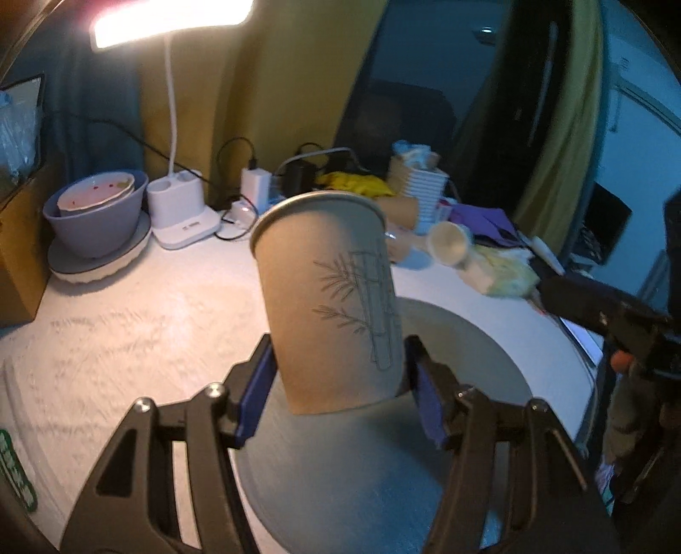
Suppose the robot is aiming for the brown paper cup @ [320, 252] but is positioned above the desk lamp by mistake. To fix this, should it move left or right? right
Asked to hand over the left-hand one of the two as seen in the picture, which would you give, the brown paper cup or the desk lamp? the desk lamp
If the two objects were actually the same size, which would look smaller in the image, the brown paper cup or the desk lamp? the desk lamp
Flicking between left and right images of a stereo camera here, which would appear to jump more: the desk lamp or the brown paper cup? the brown paper cup
